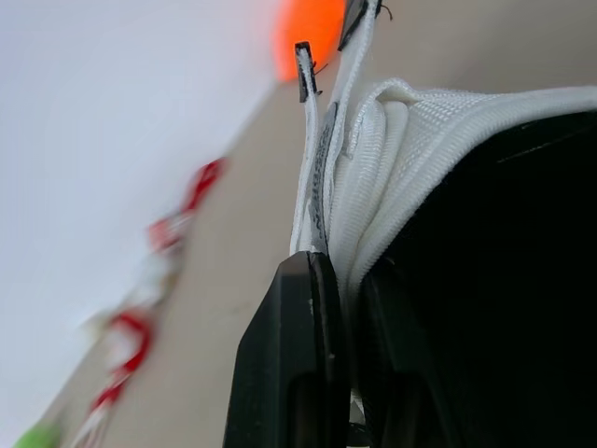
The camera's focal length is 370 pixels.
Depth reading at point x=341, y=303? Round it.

7 centimetres

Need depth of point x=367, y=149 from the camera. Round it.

8 centimetres

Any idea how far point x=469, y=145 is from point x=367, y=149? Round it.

2 centimetres

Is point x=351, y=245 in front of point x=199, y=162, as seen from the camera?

Yes

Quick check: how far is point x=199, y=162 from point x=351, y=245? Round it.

44 centimetres

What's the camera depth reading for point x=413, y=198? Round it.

7 centimetres

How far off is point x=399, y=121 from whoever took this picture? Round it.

9 centimetres

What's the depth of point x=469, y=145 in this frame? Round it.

7 centimetres

